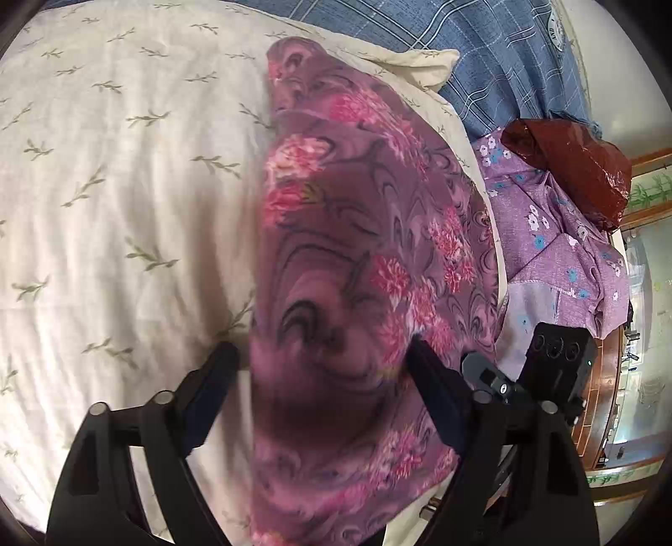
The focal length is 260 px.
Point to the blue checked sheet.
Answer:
(503,50)

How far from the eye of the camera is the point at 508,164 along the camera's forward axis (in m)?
0.409

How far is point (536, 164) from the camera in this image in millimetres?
382
